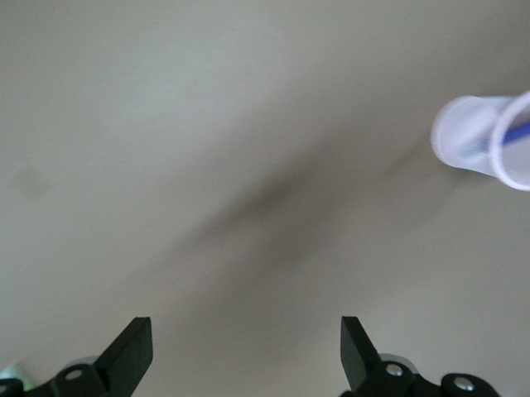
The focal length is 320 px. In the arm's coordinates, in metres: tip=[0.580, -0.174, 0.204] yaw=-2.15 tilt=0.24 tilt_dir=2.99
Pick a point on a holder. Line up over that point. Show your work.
Holder: at (476, 140)
Going straight down, the gripper lands at: (239, 201)
Gap right in the picture ≈ 0.238 m
Gap up in the picture ≈ 0.069 m
Picture right, in the arm's axes = (cos(yaw), sin(yaw)) = (cos(-2.15), sin(-2.15)) = (-0.547, -0.837)
Picture up, in the arm's axes = (-sin(yaw), cos(yaw)) = (0.837, -0.547)
Move = gap right · picture right + gap up · picture up = 0.238 · (-0.547, -0.837) + 0.069 · (0.837, -0.547) = (-0.072, -0.237) m
Goal = tip + move = (0.580, -0.174) + (-0.072, -0.237) = (0.508, -0.411) m
Length of the move = √((-0.072)² + (-0.237)²) = 0.248 m
Lined up before the move (within 0.02 m)? 0.248 ≥ 0.02, so no
